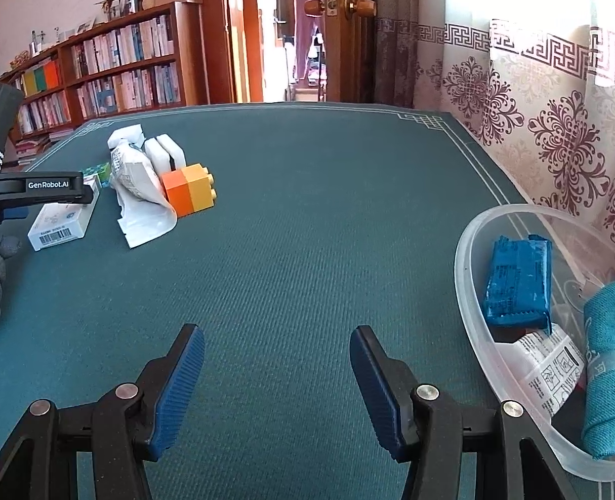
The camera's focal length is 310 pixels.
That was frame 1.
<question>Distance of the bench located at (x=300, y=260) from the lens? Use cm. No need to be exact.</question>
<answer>Around 22 cm</answer>
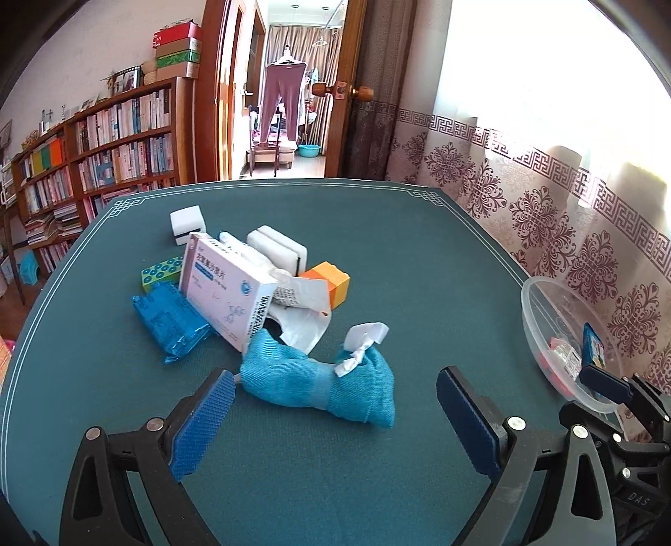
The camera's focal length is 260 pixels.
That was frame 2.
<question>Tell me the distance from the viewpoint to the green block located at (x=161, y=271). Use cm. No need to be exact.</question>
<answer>Around 24 cm</answer>
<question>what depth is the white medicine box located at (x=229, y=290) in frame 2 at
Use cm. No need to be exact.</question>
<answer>Around 19 cm</answer>
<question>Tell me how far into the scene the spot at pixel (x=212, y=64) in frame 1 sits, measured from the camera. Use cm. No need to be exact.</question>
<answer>Around 132 cm</answer>
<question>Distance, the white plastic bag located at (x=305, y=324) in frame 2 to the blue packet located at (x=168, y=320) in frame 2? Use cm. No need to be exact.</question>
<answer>Around 12 cm</answer>
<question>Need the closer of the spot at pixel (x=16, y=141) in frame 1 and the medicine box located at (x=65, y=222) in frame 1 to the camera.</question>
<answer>The medicine box located at (x=65, y=222) in frame 1</answer>
